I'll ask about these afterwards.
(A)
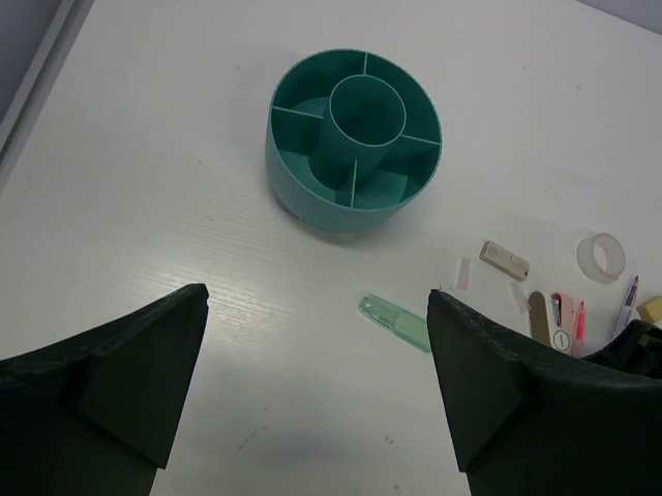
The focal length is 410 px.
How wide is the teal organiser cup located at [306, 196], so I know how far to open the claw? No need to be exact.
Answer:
15cm
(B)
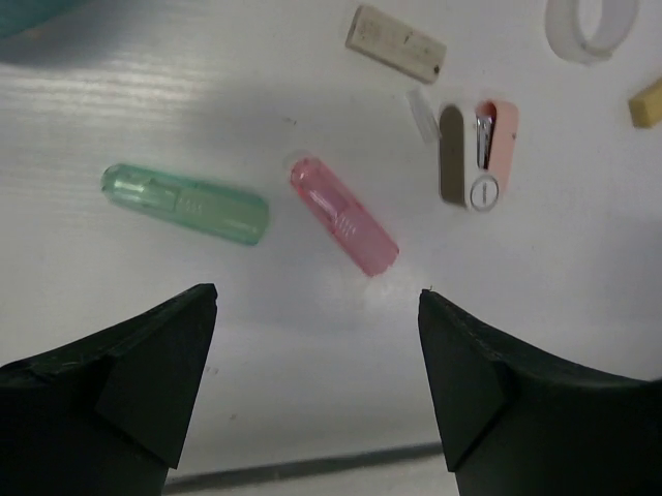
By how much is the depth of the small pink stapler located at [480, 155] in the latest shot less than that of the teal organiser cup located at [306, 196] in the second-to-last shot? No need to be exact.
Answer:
9cm
